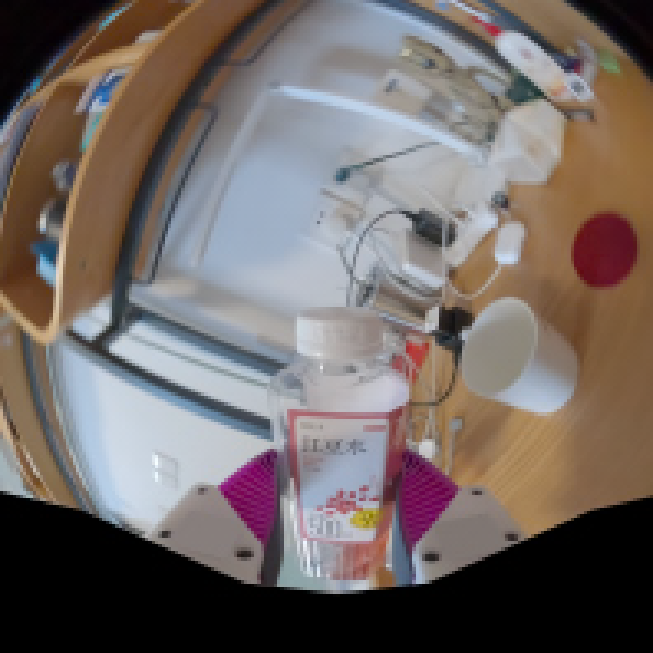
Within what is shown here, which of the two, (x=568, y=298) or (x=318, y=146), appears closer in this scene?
(x=568, y=298)

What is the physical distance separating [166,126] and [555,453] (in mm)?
591

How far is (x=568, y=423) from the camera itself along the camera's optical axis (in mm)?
162

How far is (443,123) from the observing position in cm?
39.8

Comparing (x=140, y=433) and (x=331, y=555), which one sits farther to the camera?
(x=140, y=433)

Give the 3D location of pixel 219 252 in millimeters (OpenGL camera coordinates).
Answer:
(-195, 135, -487)

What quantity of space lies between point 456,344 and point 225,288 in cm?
40.3

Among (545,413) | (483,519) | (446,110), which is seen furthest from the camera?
(446,110)

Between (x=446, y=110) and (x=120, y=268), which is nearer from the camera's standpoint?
(x=120, y=268)

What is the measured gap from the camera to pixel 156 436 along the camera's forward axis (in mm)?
665

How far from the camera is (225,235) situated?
0.476 metres

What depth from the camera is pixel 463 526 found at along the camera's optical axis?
0.070 m

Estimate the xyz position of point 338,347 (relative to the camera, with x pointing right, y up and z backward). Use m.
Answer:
(0.004, -0.008, -0.107)

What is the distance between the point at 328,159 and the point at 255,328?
0.336 metres

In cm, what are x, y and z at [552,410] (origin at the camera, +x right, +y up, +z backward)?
(19.0, -7.0, -17.9)

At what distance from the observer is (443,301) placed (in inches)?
15.71

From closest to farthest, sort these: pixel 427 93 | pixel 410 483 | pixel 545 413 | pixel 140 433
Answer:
pixel 410 483, pixel 545 413, pixel 427 93, pixel 140 433

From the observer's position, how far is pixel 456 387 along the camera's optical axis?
1.071ft

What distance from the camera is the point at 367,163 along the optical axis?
36.0cm

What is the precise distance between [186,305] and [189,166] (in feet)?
0.921

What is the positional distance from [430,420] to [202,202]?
0.505m

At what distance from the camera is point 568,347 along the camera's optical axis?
171 mm

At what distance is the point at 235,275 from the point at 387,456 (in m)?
0.466
